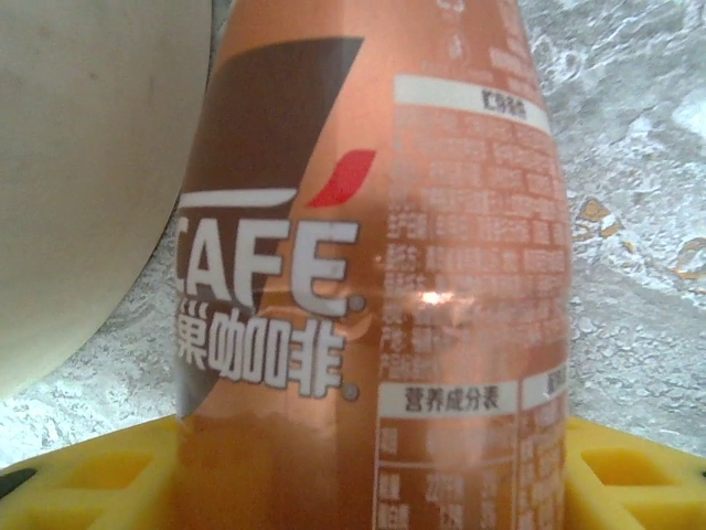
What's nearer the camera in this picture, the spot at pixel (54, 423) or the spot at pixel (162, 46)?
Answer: It's the spot at pixel (162, 46).
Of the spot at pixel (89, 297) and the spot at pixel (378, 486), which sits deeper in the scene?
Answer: the spot at pixel (89, 297)
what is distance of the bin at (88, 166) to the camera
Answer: Close to 6.9 centimeters.
